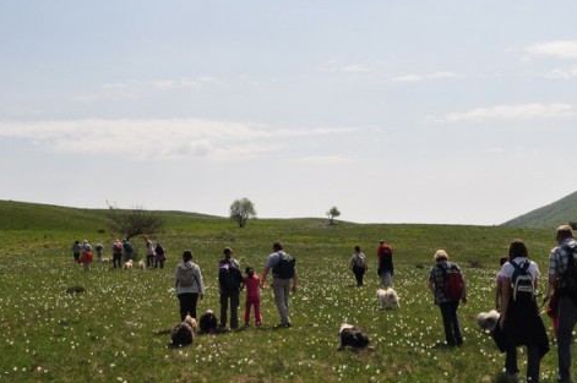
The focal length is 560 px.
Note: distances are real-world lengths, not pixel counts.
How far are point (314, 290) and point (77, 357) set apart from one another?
15702 mm

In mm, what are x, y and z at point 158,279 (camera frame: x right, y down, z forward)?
(-8104, 5553, 35852)

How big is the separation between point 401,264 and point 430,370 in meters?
35.9

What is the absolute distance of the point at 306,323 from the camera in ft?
64.9

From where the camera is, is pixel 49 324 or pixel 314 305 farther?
pixel 314 305

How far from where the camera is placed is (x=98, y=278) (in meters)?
36.1

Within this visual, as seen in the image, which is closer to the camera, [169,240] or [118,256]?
[118,256]

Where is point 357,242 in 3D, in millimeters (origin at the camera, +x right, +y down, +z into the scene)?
(9360, 7028, 75790)

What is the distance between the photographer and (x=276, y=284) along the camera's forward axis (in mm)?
18946

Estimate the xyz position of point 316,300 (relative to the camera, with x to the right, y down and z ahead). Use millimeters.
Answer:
(1306, 5008, 25657)

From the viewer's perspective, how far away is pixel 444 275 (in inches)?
586

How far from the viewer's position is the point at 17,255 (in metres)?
63.2

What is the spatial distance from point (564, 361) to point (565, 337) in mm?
485

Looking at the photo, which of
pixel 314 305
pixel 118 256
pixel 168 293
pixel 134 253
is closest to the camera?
pixel 314 305

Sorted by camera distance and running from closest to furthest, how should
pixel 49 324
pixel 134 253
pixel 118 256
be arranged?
pixel 49 324 → pixel 118 256 → pixel 134 253

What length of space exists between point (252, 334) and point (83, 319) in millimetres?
6826

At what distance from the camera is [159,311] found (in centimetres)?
2329

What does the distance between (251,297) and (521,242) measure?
10.7 m

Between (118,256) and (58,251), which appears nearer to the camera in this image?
(118,256)

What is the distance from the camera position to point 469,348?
14.8 m

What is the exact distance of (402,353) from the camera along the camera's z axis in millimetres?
14628

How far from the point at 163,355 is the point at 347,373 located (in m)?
5.21

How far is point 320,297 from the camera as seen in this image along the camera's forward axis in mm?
26347
